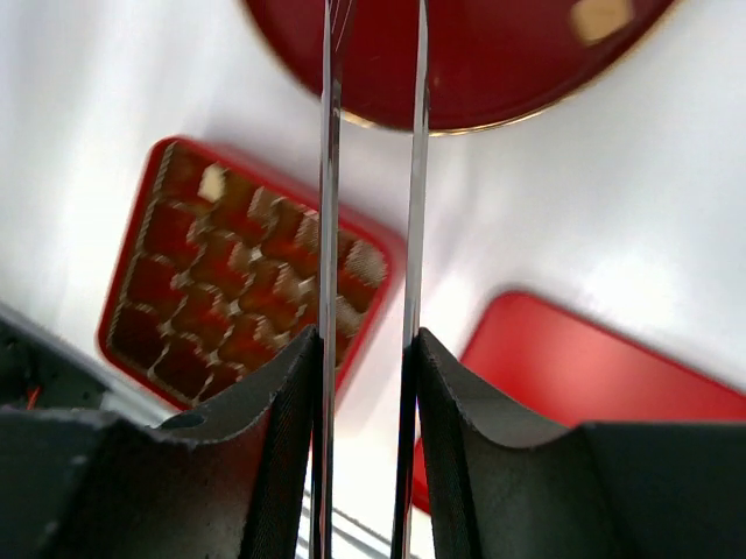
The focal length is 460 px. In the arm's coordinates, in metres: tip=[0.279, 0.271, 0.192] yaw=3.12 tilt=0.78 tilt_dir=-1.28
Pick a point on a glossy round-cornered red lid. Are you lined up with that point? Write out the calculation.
Glossy round-cornered red lid: pixel (506, 57)
Going straight down, the gripper lands at: (444, 270)
Gap right in the image ≈ 0.036 m
Gap up in the image ≈ 0.134 m
Image right, in the arm's axes = (cos(yaw), sin(yaw)) = (cos(3.12), sin(3.12)) = (-1.000, 0.022)
Image up, in the arm's axes = (-sin(yaw), cos(yaw)) = (-0.022, -1.000)
Move = gap right · image right + gap up · image up = 0.036 · (-1.000, 0.022) + 0.134 · (-0.022, -1.000) = (-0.039, -0.133) m
Goal = tip + move = (0.279, 0.271) + (-0.039, -0.133) = (0.240, 0.138) m
Length of the move = √((-0.039)² + (-0.133)²) = 0.139 m
Lined up (within 0.02 m)? 0.139 ≥ 0.02, so no
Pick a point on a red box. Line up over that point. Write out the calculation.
Red box: pixel (213, 290)
Going straight down, the gripper lands at: (444, 270)
Gap right in the image ≈ -0.161 m
Gap up in the image ≈ -0.017 m
Image right, in the arm's axes = (cos(yaw), sin(yaw)) = (cos(3.12), sin(3.12)) = (-1.000, 0.022)
Image up, in the arm's axes = (-sin(yaw), cos(yaw)) = (-0.022, -1.000)
Move = gap right · image right + gap up · image up = -0.161 · (-1.000, 0.022) + (-0.017) · (-0.022, -1.000) = (0.161, 0.013) m
Goal = tip + move = (0.279, 0.271) + (0.161, 0.013) = (0.440, 0.284) m
Length of the move = √(0.161² + 0.013²) = 0.162 m
Lined up already (within 0.02 m)? 0.162 ≥ 0.02, so no
